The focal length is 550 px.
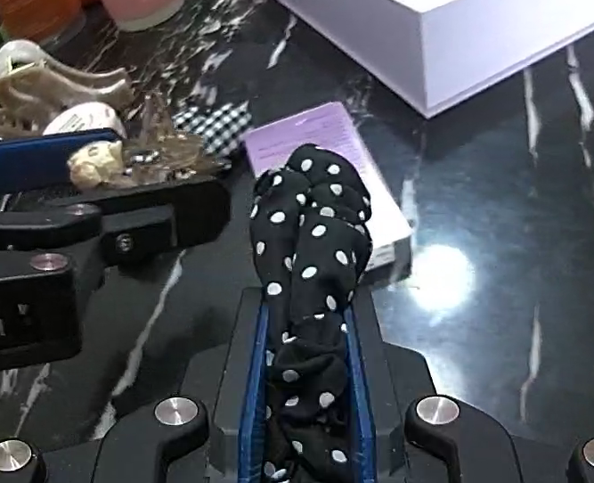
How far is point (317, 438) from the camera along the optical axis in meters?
0.099

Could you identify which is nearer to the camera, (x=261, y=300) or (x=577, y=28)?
(x=261, y=300)

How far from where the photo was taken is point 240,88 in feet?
1.027

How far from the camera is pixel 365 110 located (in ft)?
0.911

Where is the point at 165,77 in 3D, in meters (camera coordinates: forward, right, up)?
(0.338, -0.086, 0.104)

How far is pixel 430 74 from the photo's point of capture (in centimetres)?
24.7

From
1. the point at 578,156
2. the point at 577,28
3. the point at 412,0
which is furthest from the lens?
the point at 412,0

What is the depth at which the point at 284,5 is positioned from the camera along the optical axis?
0.365 m

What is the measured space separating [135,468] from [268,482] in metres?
0.032

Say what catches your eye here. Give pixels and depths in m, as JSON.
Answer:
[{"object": "open lilac box", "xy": [451, 31], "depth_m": 0.235}, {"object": "lilac card", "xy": [307, 128], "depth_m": 0.252}, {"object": "black polka-dot scrunchie", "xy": [307, 254], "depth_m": 0.118}]

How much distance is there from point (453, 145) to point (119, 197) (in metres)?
0.172

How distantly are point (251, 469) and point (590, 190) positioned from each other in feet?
0.661

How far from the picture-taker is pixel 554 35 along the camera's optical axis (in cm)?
26.9

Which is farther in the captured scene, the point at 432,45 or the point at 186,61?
the point at 186,61

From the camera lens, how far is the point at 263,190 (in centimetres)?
13.3

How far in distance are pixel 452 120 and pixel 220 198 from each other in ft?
0.507

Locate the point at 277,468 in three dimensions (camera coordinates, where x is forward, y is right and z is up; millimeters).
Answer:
(96, -4, -43)

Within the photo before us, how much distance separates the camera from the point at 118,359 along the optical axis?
215 millimetres
